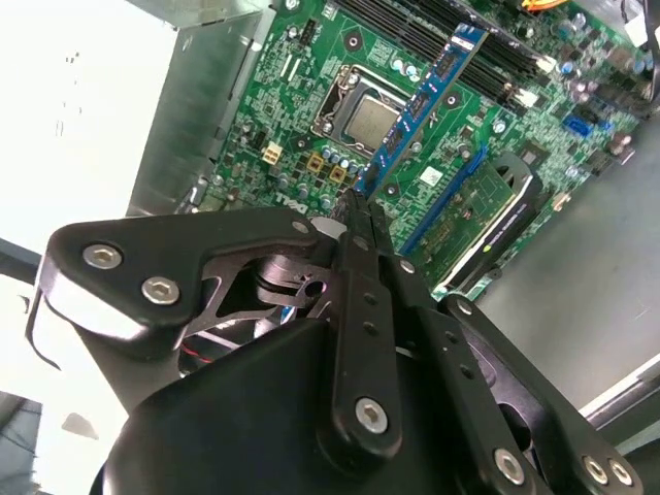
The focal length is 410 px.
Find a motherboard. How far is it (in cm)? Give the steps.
Pixel: (521, 129)
Opposite edges: (259, 60), (585, 180)
Size in the image = √((585 − 259)² + (180 − 60)²) = 347 px
Physical size ≈ 24.5 cm
Depth = focal length × physical size ÷ size in the image = 410 × 24.5 ÷ 347 = 28.9 cm
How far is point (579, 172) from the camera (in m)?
0.291
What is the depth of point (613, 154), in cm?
27.5
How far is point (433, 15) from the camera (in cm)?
24.3
